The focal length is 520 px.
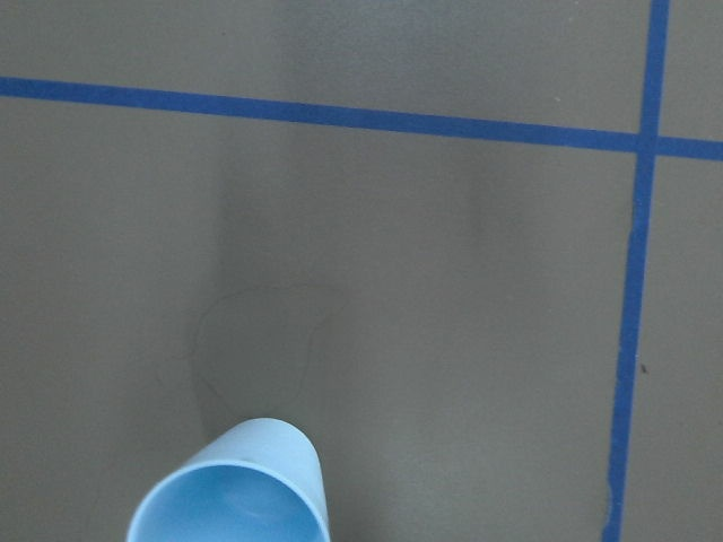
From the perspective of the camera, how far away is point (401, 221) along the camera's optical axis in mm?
260

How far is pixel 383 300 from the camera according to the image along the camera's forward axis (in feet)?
0.858

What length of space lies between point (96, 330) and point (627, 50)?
0.980 feet

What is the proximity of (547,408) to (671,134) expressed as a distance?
14.9 centimetres

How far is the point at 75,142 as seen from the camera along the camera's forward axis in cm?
25.9

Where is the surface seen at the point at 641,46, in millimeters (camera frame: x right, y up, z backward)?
(137, 110, -255)

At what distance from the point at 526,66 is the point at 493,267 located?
10.0cm

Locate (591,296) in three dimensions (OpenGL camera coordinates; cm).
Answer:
(11.5, -1.4, -26.1)

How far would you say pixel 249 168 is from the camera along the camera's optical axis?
10.20 inches

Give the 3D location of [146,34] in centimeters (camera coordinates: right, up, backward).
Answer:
(-10.6, 11.6, -25.7)

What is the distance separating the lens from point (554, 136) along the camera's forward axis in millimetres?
257

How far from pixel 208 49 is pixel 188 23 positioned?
0.016 metres

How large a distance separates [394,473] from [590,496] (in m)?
0.100

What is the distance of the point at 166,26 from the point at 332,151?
0.103 metres

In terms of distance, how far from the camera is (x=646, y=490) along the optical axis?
265mm

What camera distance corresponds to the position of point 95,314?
0.861ft

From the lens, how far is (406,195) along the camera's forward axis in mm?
259

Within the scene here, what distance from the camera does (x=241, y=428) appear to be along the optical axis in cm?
24.3
